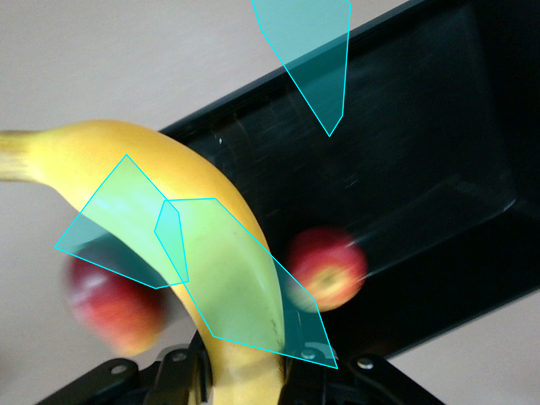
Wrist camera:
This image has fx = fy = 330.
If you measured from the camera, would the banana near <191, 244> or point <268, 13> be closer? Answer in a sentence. The banana near <191, 244> is closest.
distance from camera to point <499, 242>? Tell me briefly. About 317 millimetres.
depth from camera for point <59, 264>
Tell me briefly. Roughly 319 millimetres from the viewpoint.
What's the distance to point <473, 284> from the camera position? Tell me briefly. 294 millimetres or so.
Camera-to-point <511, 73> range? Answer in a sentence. I'd say 277 millimetres.
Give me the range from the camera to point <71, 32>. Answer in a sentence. It's about 259 millimetres away.
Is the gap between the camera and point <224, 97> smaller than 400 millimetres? yes
